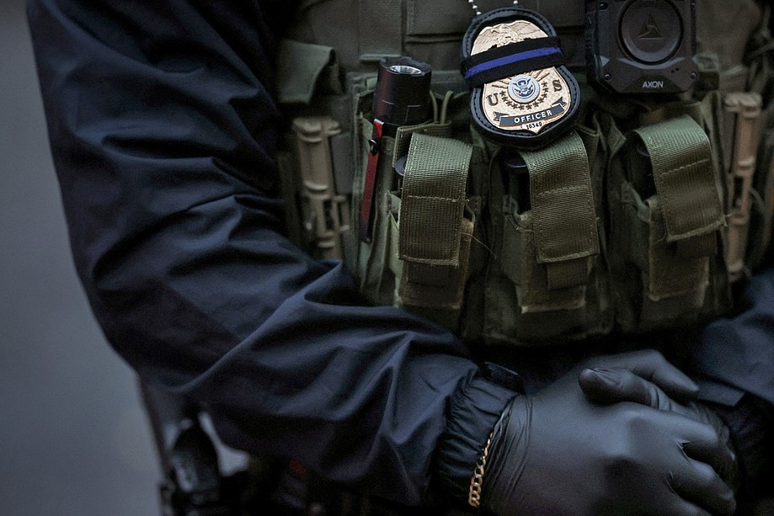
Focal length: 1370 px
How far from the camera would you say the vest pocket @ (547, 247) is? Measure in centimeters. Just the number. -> 79.3
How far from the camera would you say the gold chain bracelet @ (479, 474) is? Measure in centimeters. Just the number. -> 77.9
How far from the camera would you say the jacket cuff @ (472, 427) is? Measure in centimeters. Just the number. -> 77.9
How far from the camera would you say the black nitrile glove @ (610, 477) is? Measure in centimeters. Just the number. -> 75.6
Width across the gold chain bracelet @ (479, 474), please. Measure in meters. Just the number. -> 0.005
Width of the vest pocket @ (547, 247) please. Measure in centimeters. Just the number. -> 6.3
